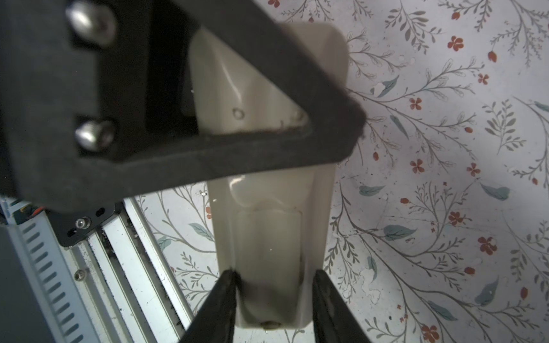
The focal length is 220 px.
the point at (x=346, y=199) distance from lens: 221 mm.
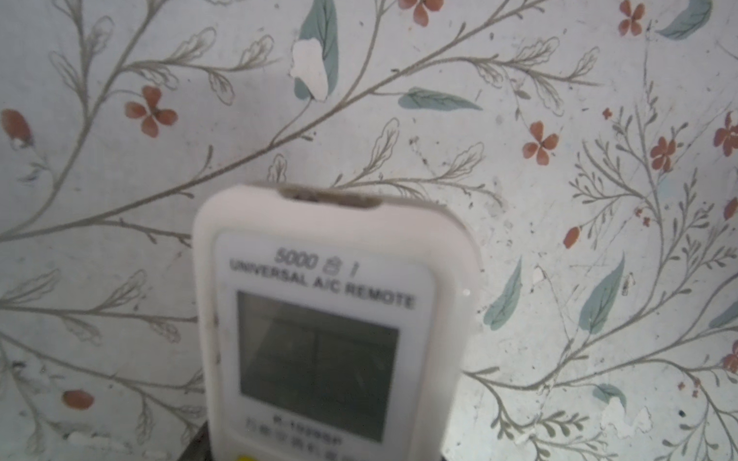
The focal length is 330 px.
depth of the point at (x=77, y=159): 76 mm.
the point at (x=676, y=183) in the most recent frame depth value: 158 mm.
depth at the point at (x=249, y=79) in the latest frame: 92 mm.
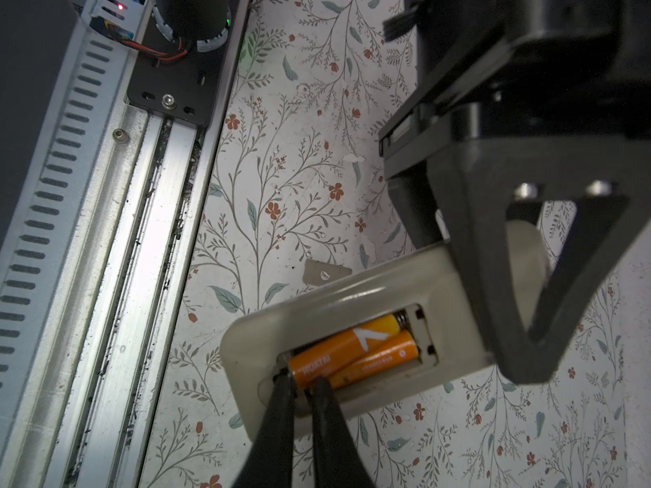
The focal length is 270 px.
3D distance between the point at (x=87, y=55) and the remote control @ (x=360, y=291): 303 mm.
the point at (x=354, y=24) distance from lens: 346 mm.
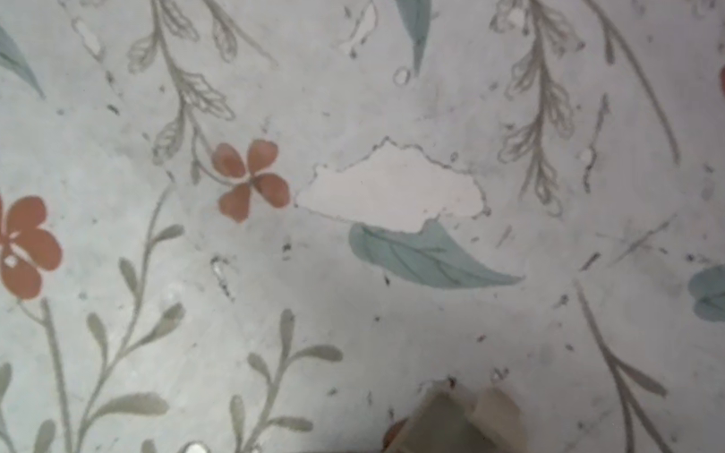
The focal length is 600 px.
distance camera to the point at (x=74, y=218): 117 mm.
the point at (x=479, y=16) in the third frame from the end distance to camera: 118 mm.
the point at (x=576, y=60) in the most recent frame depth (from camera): 107 mm.
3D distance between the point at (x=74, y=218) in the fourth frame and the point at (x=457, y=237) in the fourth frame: 71 mm.
